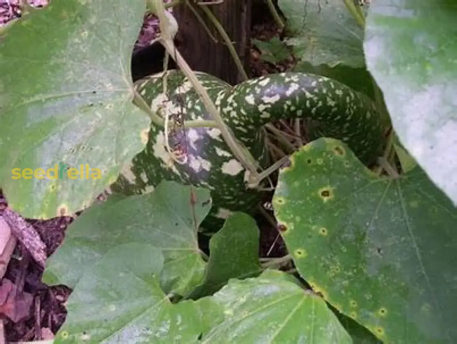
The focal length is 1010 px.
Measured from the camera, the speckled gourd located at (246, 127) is 43.5 inches away.
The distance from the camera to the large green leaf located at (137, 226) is 44.0 inches.
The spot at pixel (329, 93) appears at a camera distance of 41.9 inches.
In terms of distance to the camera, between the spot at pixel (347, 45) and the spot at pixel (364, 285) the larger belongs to the spot at pixel (347, 45).
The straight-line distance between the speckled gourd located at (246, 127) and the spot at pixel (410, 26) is 12.3 inches.
